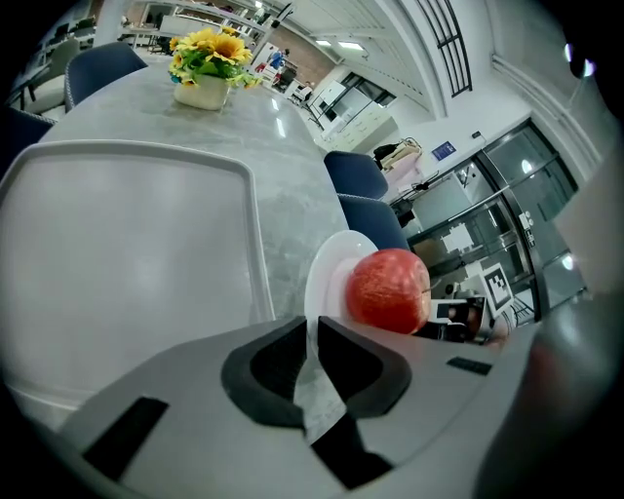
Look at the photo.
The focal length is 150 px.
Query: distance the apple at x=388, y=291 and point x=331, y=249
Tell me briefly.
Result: It's about 6.1 cm.
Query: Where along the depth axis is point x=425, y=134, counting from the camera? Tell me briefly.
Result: Roughly 216.4 cm from the viewpoint.
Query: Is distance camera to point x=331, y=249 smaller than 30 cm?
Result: Yes.
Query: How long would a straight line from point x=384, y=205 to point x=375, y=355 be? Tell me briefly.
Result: Roughly 43.5 cm in a straight line.
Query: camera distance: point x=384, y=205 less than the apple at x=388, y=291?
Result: No.
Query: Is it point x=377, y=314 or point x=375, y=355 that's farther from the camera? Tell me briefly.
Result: Point x=377, y=314 is further away.
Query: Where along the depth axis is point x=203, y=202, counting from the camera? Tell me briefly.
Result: The depth is 14.3 cm.
